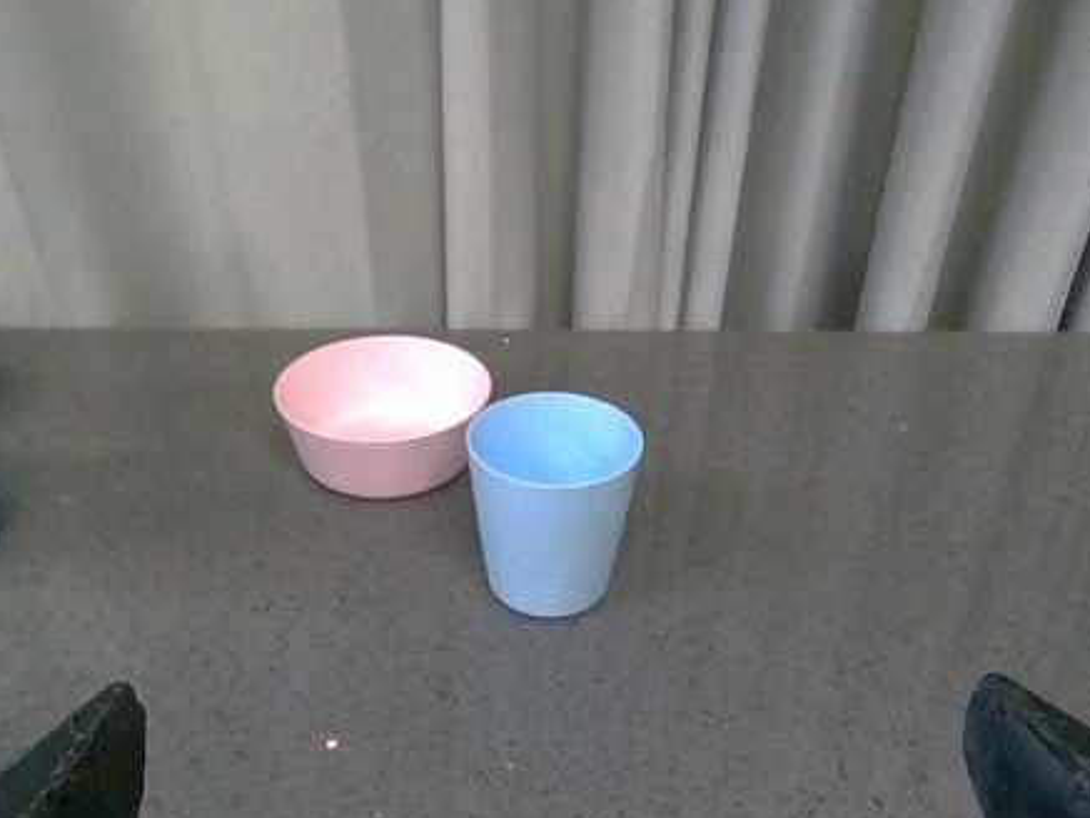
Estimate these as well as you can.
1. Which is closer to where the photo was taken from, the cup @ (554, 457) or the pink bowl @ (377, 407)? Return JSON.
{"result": "cup"}
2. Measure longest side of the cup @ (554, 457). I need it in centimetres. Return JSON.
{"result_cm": 10.5}
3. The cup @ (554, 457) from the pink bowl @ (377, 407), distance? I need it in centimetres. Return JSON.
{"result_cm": 16.7}
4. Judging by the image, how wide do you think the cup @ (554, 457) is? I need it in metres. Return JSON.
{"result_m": 0.066}
